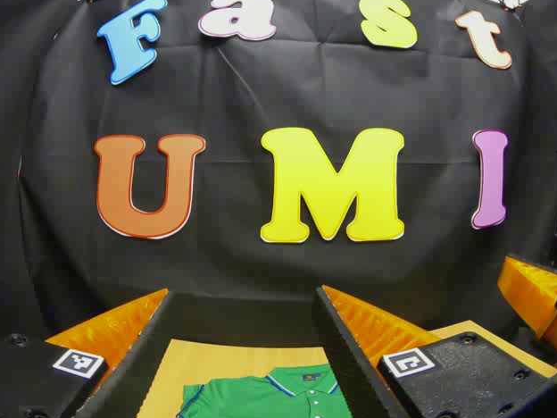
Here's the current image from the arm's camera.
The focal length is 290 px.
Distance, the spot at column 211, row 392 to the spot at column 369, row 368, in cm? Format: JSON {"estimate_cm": 56.0}
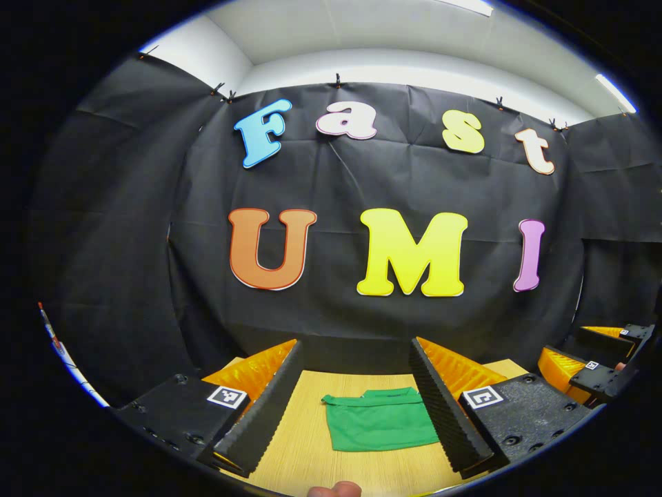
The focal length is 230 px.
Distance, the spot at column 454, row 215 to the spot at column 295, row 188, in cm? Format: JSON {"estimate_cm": 52.2}
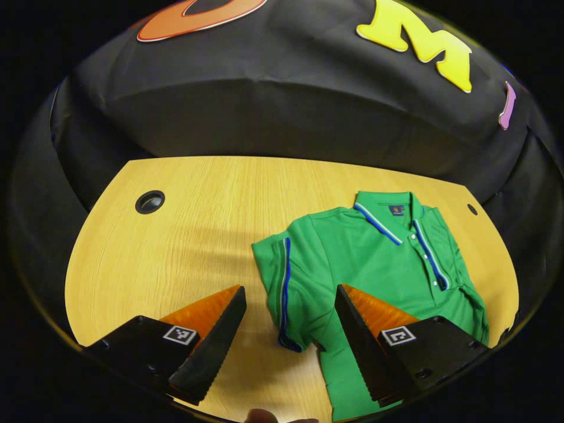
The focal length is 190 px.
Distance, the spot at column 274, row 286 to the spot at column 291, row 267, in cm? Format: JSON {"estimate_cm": 3.5}
